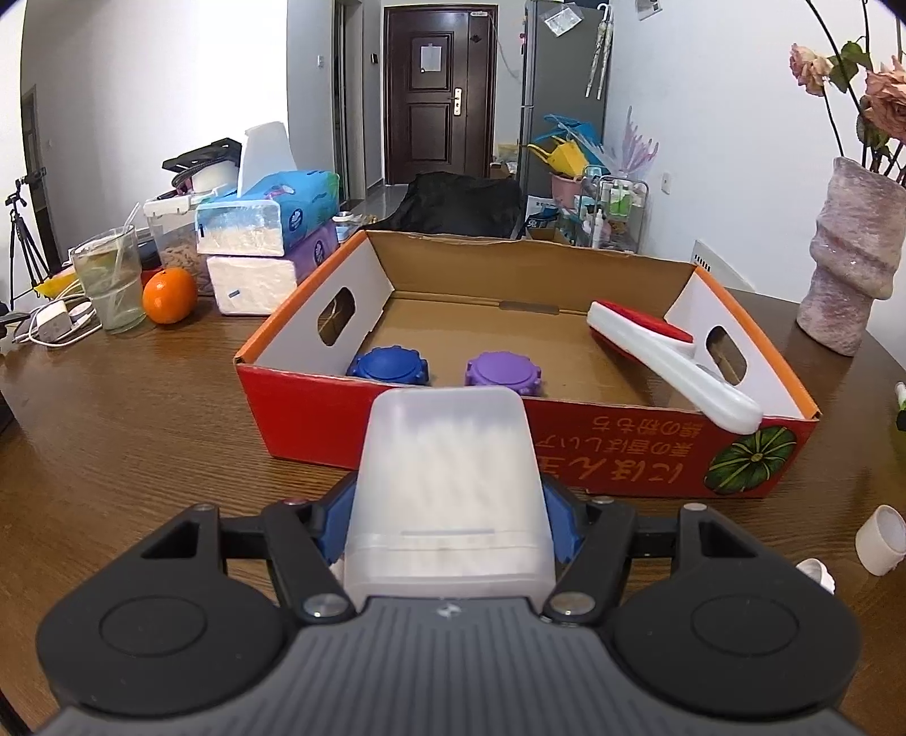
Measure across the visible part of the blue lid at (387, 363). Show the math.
Physical span ≈ 5.3 cm
Opposite edges: (354, 359), (427, 368)
Span in pixels = √((427 - 354)² + (368 - 359)²) = 74 px
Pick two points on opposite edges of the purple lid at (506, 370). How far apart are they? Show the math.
Physical span ≈ 5.1 cm
Opposite edges: (468, 364), (540, 377)
Span in pixels = √((540 - 468)² + (377 - 364)²) = 73 px
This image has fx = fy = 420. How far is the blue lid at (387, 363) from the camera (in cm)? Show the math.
Distance = focal length × physical span / span in pixels = 420 × 5.3 / 74 = 30.1 cm
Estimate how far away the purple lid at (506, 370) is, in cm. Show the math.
Distance = focal length × physical span / span in pixels = 420 × 5.1 / 73 = 29.3 cm
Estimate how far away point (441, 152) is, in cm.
412.5
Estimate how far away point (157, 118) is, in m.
2.016
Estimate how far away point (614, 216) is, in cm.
172.7
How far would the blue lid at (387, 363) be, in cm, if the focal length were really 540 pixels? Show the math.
Distance = focal length × physical span / span in pixels = 540 × 5.3 / 74 = 38.7 cm
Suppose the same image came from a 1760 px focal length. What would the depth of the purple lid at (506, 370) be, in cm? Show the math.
Distance = focal length × physical span / span in pixels = 1760 × 5.1 / 73 = 123.0 cm
